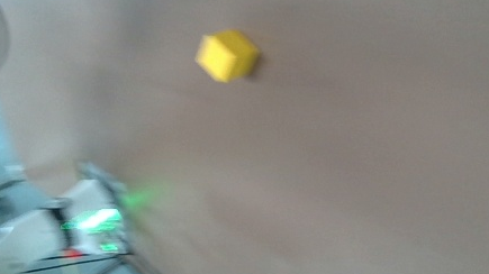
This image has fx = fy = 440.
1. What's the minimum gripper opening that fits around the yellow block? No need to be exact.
8 centimetres
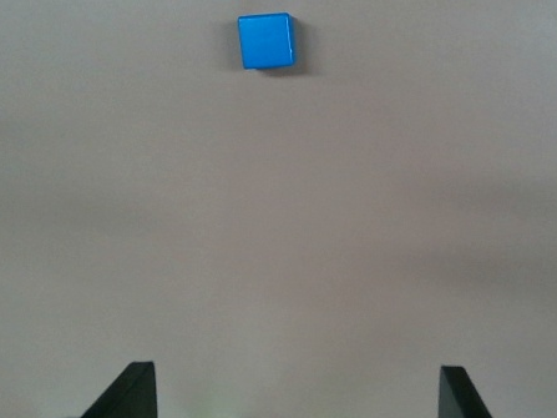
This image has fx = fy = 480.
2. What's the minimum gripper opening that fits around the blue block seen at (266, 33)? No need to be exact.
5 centimetres
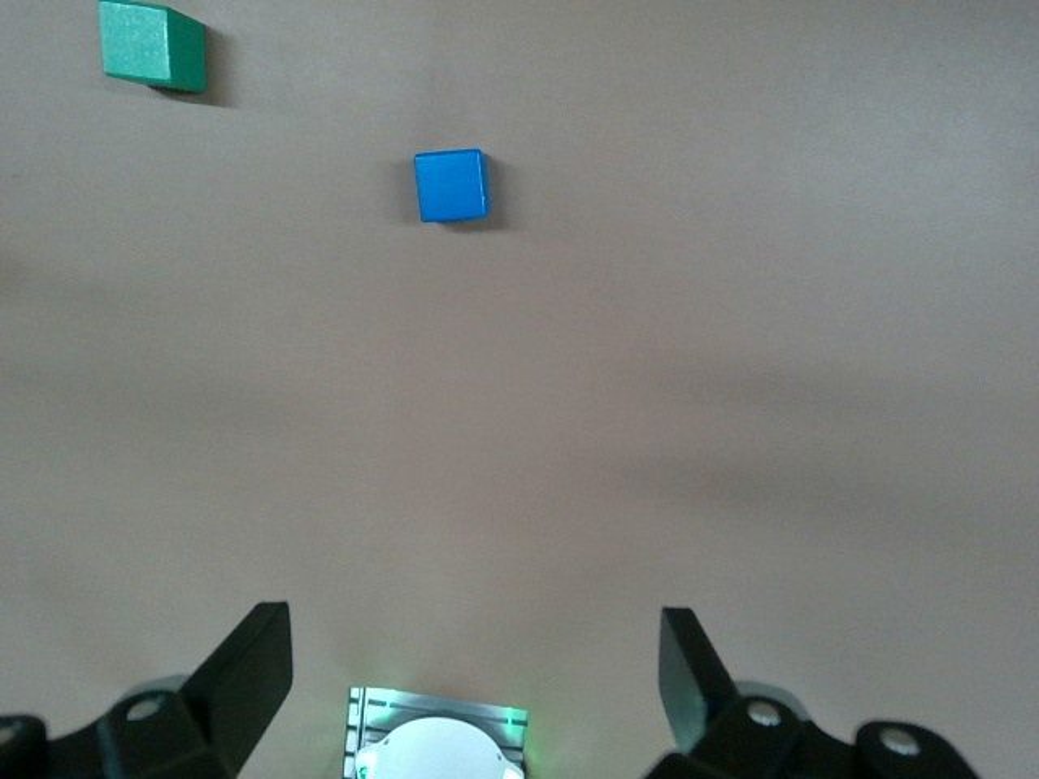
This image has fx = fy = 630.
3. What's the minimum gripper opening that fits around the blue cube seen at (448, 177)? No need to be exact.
5 centimetres
